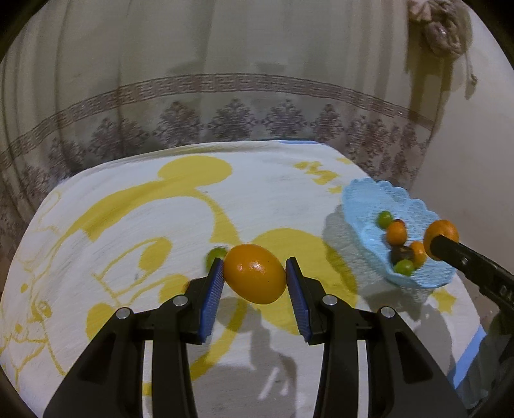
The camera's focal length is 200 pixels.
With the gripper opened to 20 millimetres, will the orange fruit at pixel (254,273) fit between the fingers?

No

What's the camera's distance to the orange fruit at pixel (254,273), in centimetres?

11.2 centimetres

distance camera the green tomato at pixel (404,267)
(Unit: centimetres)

18.1 centimetres

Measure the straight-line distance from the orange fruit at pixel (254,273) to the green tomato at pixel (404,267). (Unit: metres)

0.197 metres

